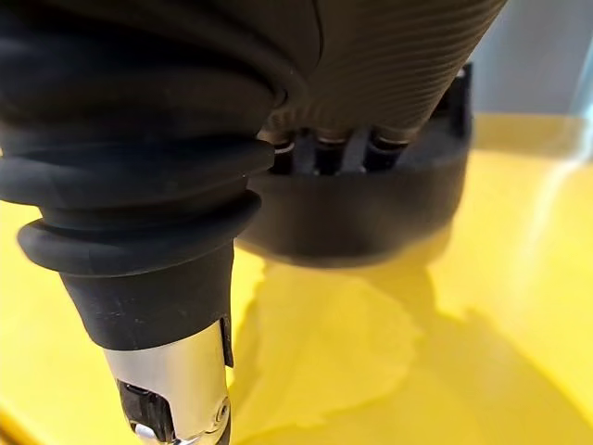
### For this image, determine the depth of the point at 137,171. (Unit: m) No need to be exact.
Approx. 0.05 m.

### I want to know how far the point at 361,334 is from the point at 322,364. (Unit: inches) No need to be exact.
Approx. 1 in.

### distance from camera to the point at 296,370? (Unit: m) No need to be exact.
Approx. 0.12 m.

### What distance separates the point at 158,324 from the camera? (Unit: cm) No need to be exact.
Approx. 7 cm.

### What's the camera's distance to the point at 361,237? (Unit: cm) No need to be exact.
Approx. 15 cm.

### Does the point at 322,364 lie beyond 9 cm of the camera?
Yes.

